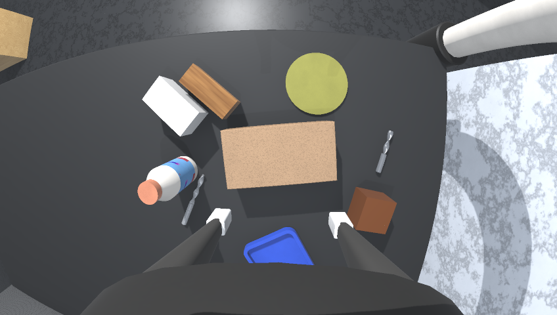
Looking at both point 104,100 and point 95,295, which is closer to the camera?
point 104,100

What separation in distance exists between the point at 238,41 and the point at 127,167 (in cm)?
30.7

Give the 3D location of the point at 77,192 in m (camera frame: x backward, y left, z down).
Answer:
(-0.414, 0.445, 0.078)

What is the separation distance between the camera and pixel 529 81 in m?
0.297

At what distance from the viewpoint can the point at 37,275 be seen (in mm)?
465

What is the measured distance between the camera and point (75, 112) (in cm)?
38.5

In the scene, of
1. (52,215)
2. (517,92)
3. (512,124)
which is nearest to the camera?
(517,92)

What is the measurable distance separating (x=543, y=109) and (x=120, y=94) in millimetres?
816

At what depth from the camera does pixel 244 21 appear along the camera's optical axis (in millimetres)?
970

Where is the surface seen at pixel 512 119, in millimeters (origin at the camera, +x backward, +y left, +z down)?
(-361, -512, -84)

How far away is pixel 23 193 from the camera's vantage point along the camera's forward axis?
0.416 meters

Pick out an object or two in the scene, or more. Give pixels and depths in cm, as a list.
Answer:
- coaster (316, 83): 38.1 cm
- bottle (167, 180): 30.1 cm
- block (209, 91): 35.3 cm
- box (280, 154): 34.7 cm
- cube (370, 210): 36.3 cm

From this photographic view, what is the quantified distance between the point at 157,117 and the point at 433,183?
0.532 meters

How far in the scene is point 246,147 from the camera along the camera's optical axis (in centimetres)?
34.4

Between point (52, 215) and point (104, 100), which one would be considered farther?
point (52, 215)

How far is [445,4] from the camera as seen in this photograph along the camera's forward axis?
94.0 cm

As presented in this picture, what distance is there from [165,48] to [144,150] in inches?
7.37

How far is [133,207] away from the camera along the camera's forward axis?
1.376 ft
